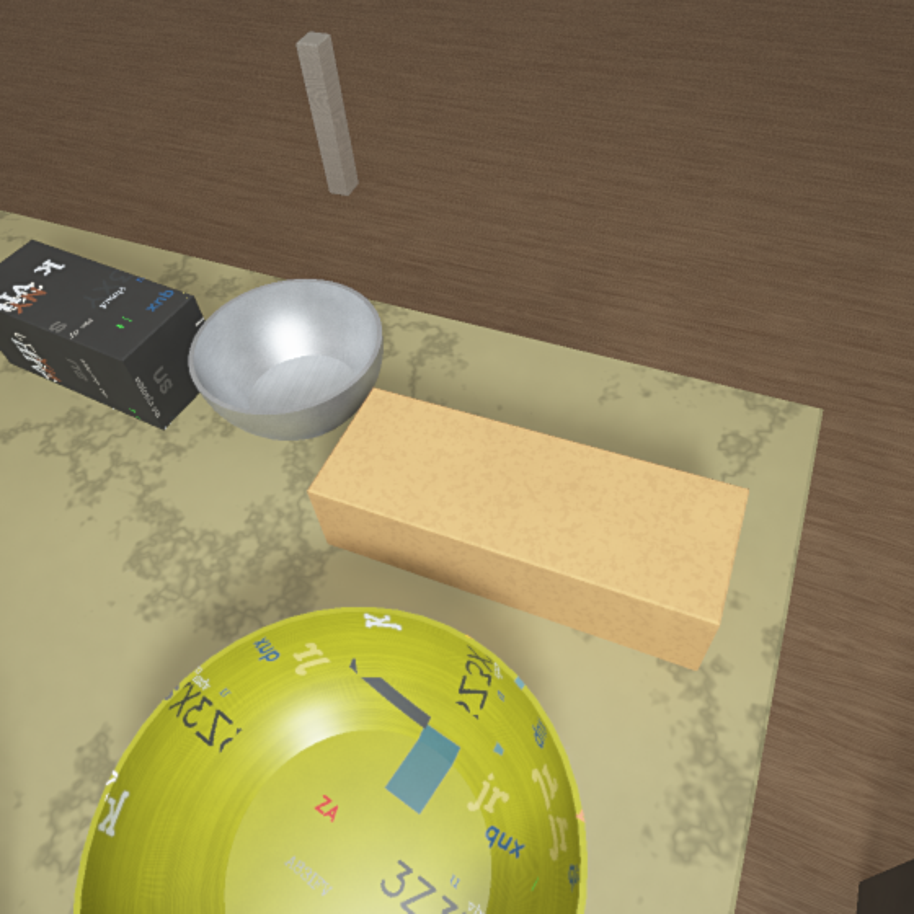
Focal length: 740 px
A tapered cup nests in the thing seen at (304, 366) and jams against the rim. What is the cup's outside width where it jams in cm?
roughly 8.9 cm
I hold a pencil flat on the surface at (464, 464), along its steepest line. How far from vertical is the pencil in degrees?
roughly 90°
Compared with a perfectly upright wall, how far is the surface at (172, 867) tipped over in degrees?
roughly 44°
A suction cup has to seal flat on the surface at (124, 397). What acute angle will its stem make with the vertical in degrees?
roughly 90°
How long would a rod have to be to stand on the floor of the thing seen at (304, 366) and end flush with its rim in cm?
roughly 3.8 cm
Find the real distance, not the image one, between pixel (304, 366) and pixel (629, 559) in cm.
roughly 21.2 cm
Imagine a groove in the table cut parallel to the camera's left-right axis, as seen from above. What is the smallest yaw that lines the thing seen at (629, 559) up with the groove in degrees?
roughly 23°
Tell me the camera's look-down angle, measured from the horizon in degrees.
roughly 52°
